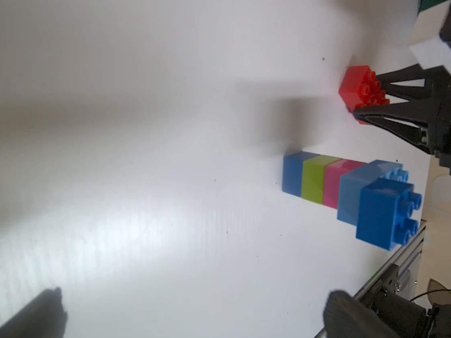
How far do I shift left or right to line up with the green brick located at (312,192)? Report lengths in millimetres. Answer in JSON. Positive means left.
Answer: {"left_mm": -97}
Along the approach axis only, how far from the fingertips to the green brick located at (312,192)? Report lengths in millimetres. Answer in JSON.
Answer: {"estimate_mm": 121}
